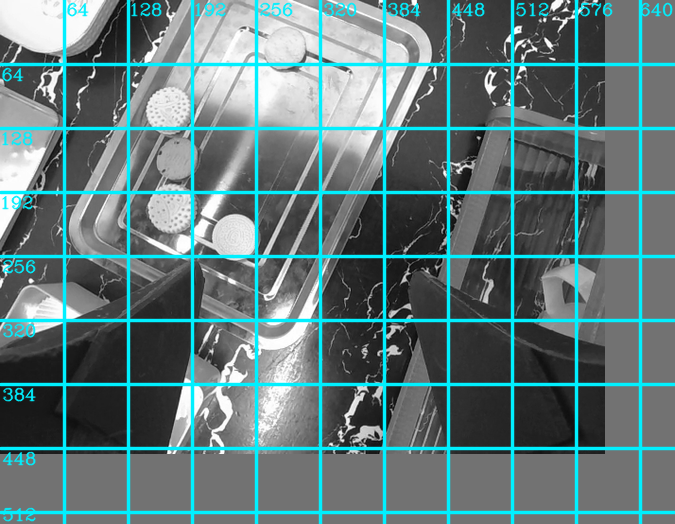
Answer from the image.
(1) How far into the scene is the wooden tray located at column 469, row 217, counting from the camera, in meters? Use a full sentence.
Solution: Measured from the camera, the wooden tray located at column 469, row 217 is 0.332 m away.
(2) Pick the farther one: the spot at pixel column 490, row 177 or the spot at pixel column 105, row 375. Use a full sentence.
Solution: Of the spot at pixel column 490, row 177 and the spot at pixel column 105, row 375, the one farther from the camera is the spot at pixel column 490, row 177.
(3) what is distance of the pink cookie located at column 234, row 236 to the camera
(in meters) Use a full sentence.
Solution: From the viewpoint of this photo, the pink cookie located at column 234, row 236 is 0.357 m away.
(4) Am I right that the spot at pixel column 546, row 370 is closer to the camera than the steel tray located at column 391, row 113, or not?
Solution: Yes.
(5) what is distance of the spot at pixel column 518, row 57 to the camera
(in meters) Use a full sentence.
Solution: The scene depth at the spot at pixel column 518, row 57 is 0.364 m.
